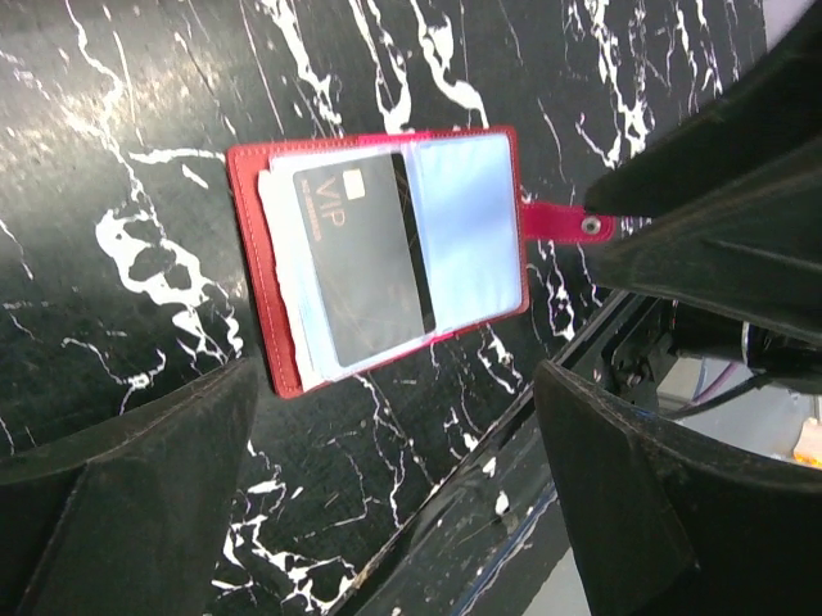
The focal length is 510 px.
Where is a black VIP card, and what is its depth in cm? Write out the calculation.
Pixel: (355, 204)
Endpoints: (347, 163), (392, 347)
Apparent size = √((392 - 347)² + (347 - 163)²) = 189 px
Physical size ≈ 8.4 cm
Distance = focal length · physical size / apparent size = 510 · 8.4 / 189 = 22.7 cm
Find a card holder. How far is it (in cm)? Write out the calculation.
Pixel: (464, 272)
Endpoints: (407, 134), (448, 335)
Apparent size = √((448 - 407)² + (335 - 134)²) = 205 px
Physical size ≈ 9.9 cm
Distance = focal length · physical size / apparent size = 510 · 9.9 / 205 = 24.6 cm
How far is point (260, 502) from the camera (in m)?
0.217
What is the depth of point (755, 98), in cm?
17.6
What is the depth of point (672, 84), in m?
0.381
